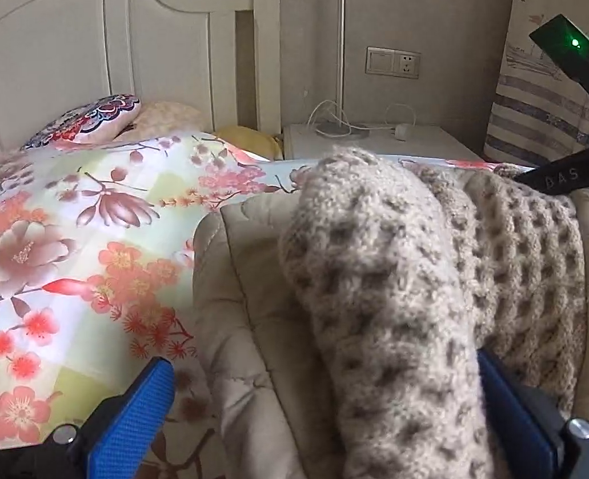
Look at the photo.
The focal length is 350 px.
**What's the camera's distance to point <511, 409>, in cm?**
about 7.2 centimetres

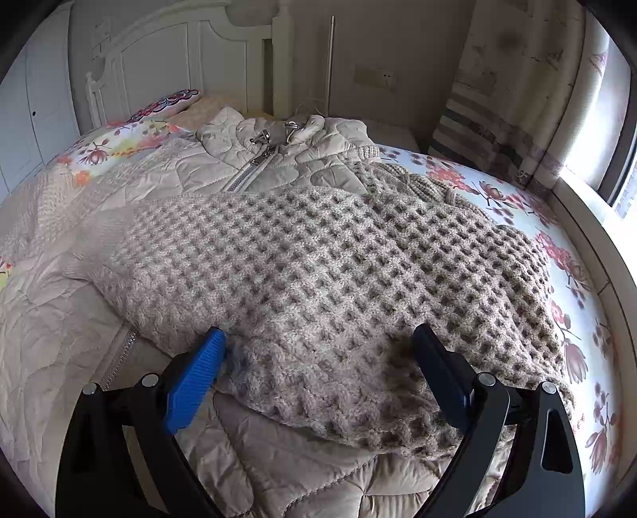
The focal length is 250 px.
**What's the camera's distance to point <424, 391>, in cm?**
about 9.1 centimetres

